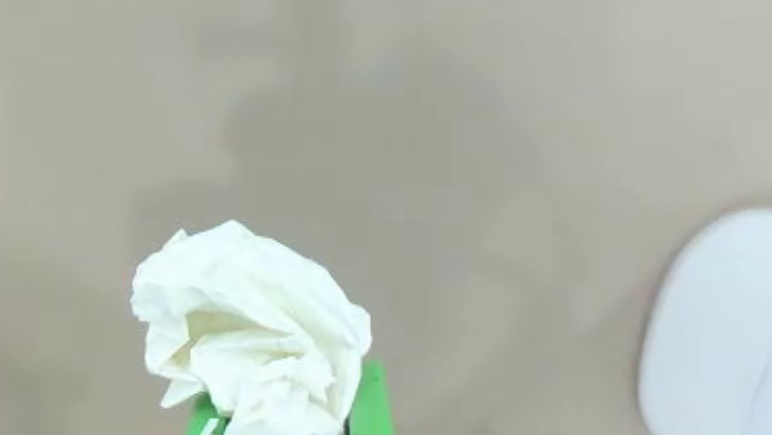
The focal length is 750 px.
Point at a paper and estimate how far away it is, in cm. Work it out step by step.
Pixel: (251, 326)
Edge pixels: (212, 398), (365, 310)
Span in pixels = sqrt((365 - 212)^2 + (398 - 310)^2) = 177 px
Actual span ≈ 3.2 cm
Distance from the camera = focal length * actual span / span in pixels = 750 * 3.2 / 177 = 13.6 cm
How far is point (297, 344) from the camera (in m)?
0.124
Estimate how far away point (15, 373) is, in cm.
31.4
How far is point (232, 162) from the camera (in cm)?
30.0
